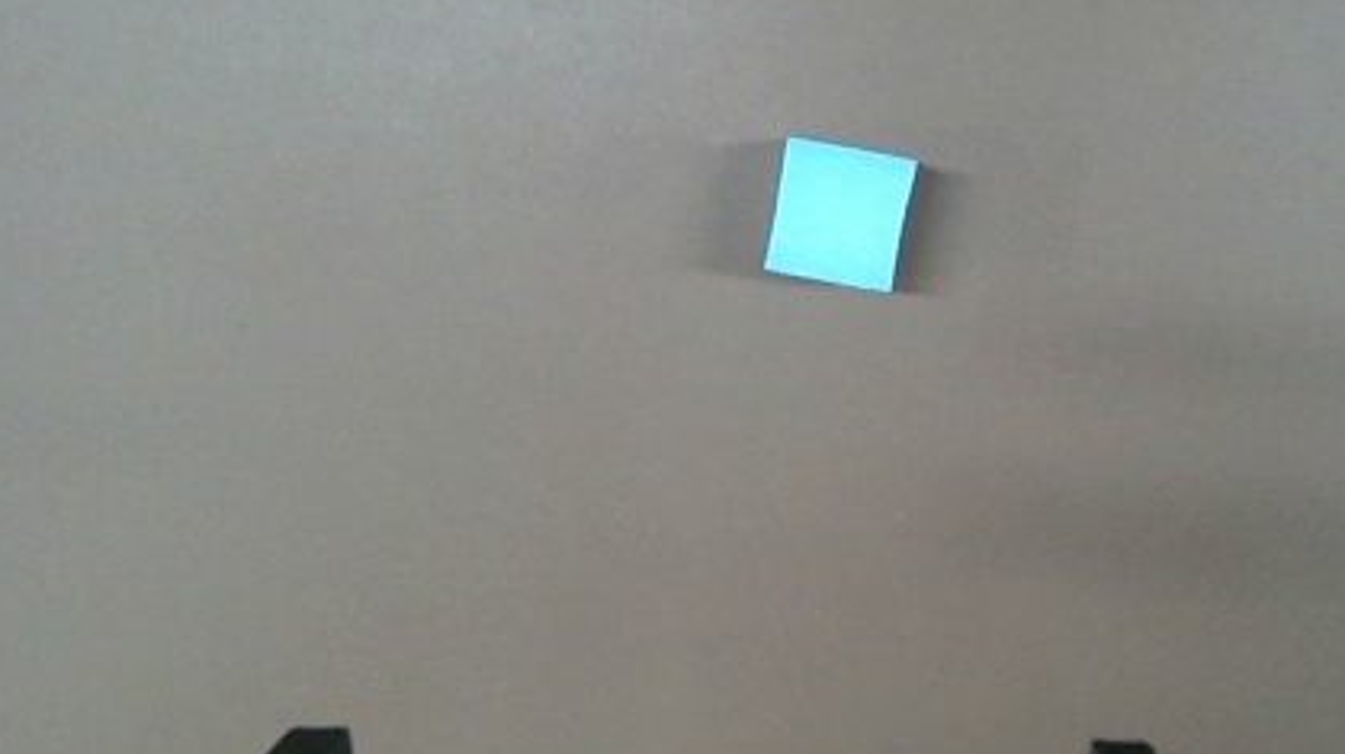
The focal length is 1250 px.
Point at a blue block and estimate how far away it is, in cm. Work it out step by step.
Pixel: (842, 197)
Edges: (829, 279), (853, 150)
Size in the image = √((853 - 829)² + (279 - 150)²) = 131 px
Physical size ≈ 5.9 cm
Distance = focal length · physical size / size in the image = 1250 · 5.9 / 131 = 56.3 cm
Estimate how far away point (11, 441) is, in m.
0.65
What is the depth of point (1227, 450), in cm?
62.6
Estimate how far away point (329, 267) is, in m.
0.63
